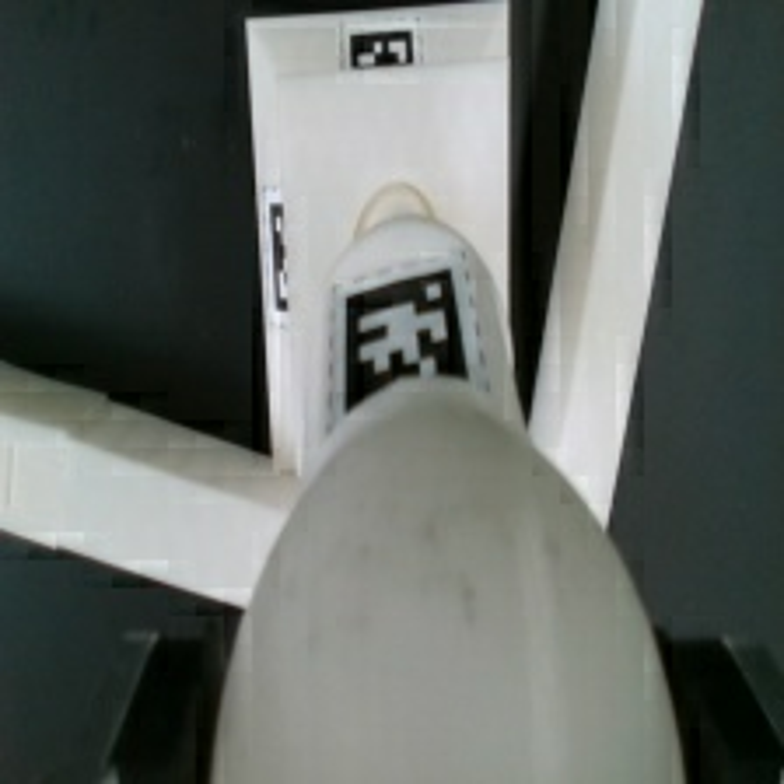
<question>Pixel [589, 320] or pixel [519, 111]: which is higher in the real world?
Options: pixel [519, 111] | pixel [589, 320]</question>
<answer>pixel [589, 320]</answer>
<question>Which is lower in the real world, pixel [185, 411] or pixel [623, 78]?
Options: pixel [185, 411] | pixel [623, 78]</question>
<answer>pixel [185, 411]</answer>
